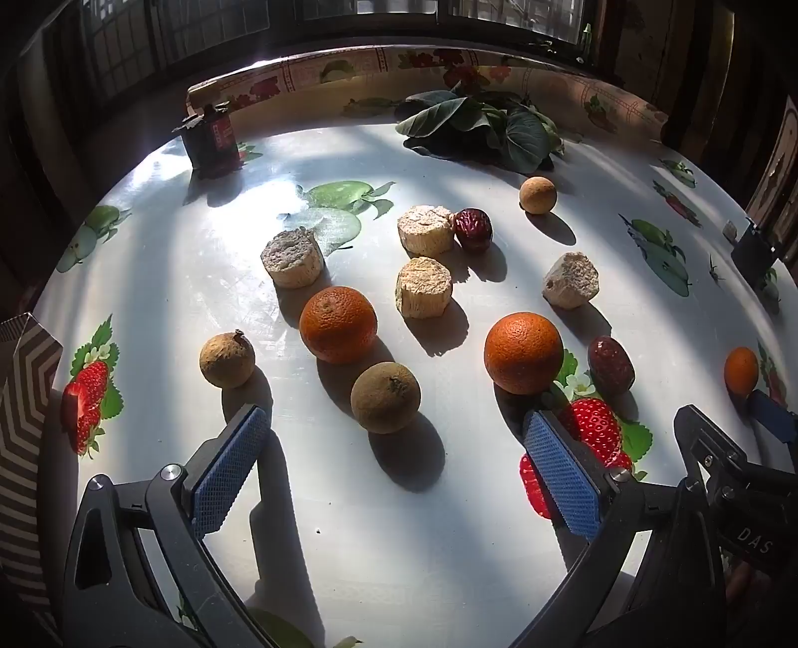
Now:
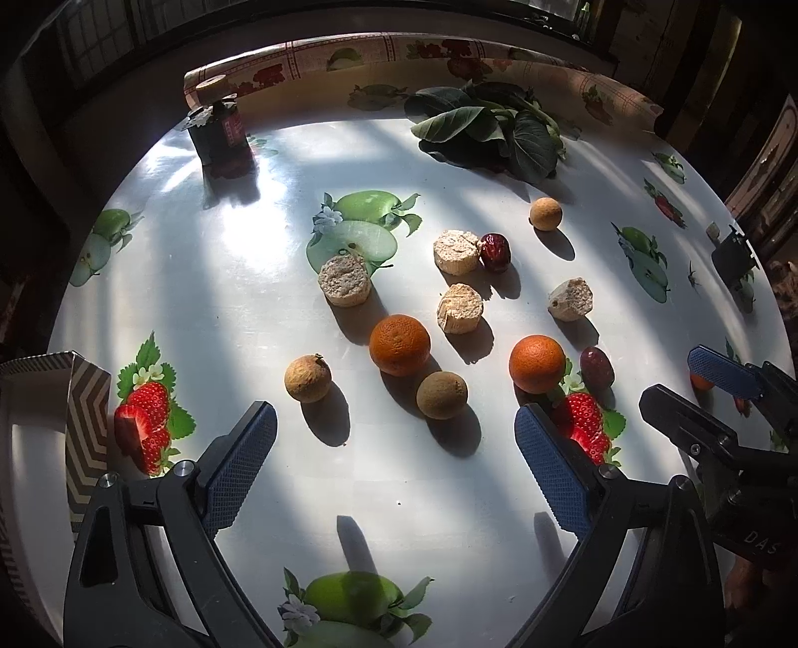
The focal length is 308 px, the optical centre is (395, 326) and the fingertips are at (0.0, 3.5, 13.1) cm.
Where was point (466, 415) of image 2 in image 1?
[420, 428]
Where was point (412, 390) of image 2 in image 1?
[350, 384]
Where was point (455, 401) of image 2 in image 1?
[400, 406]
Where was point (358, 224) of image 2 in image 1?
[323, 210]
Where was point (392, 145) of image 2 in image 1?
[376, 144]
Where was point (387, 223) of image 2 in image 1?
[355, 208]
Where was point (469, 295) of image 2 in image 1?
[433, 269]
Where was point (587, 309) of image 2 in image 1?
[592, 291]
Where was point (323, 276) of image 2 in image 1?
[266, 251]
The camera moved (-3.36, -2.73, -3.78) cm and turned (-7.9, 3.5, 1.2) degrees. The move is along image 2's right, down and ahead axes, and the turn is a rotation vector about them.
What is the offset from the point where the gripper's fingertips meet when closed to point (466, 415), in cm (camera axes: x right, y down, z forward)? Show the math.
Same point in image 1: (420, 428)
Lens distortion: small
Corrected for the turn = (420, 428) rotated by (7.9, -3.5, -1.2) degrees = (402, 382)
Shift in x = 402 - 466 = -64 px
Pixels from centre = 402 - 395 = 7 px
Depth = (focal length · move right - pixels from centre · move ahead) / shift = (308 · (-3.36) - 7 · (-3.78)) / (-64) = (-1034.88 - (-26.46)) / (-64) = -1008.42 / (-64) = 15.8 cm
Right of the camera ≈ 3.8 cm
Down from the camera ≈ 4.9 cm
Offset = (right, down, depth) - fingertips = (3.8, 4.9, 15.8) - (0.0, 3.5, 13.1) = (3.8, 1.4, 2.7) cm
Between the fingers? no
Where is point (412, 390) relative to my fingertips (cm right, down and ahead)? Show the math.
Same point in image 1: (350, 384)
Lens distortion: small
Corrected for the turn = (350, 384) rotated by (7.9, -3.5, -1.2) degrees = (332, 342)
Shift in x = 332 - 412 = -80 px
Pixels from centre = 332 - 395 = -63 px
Depth = (focal length · move right - pixels from centre · move ahead) / shift = (308 · (-3.36) - (-63) · (-3.78)) / (-80) = (-1034.88 - 238.14) / (-80) = -1273.02 / (-80) = 15.9 cm
Right of the camera = (x - centre x) · depth / focal length = (412 - 395) · 15.9 / 308 = 0.9 cm
Down from the camera = (y - centre y) · depth / focal length = (390 - 326) · 15.9 / 308 = 3.3 cm
Offset = (right, down, depth) - fingertips = (0.9, 3.3, 15.9) - (0.0, 3.5, 13.1) = (0.9, -0.2, 2.8) cm
Between the fingers? no
